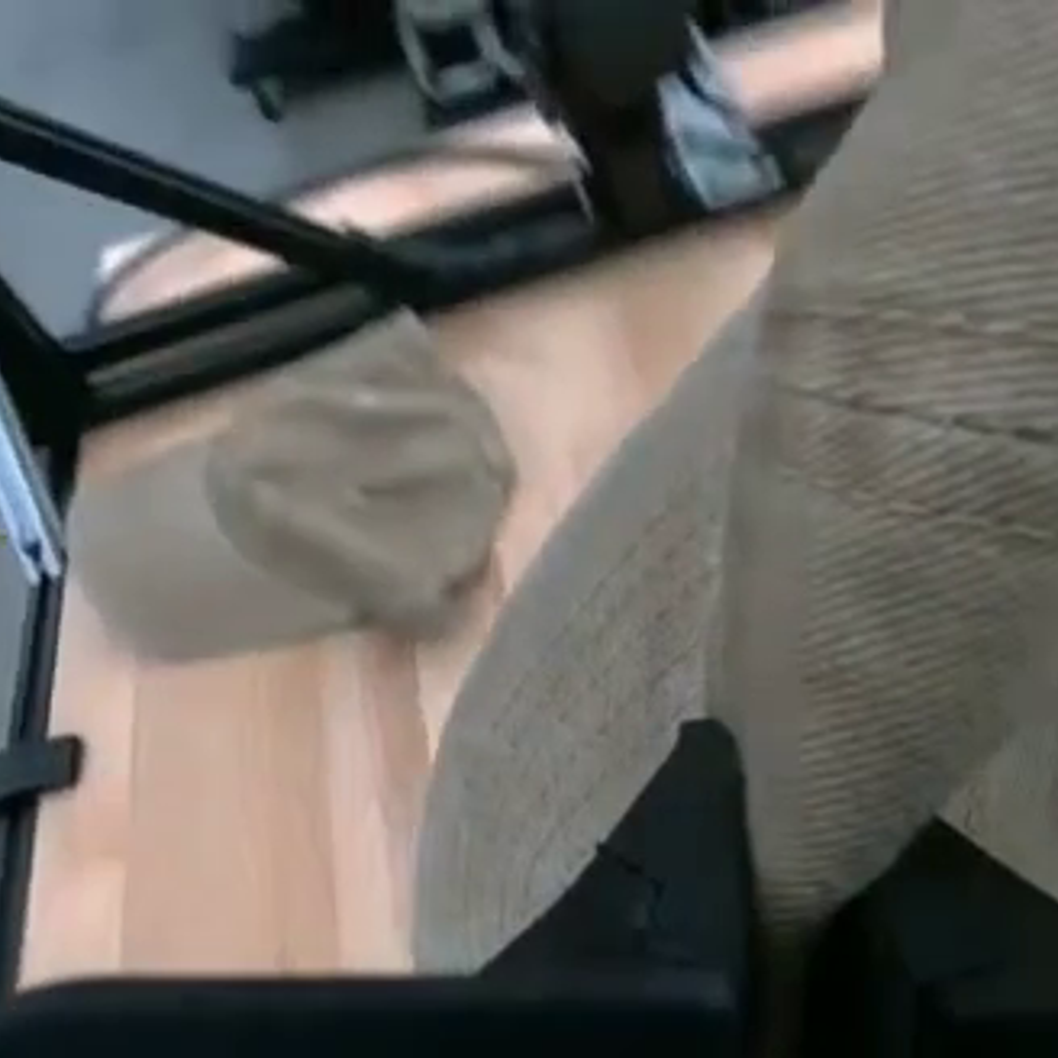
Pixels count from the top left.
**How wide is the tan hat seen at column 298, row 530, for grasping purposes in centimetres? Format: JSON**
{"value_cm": 11.9}

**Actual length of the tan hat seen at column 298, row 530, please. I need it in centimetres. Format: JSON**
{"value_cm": 20.9}

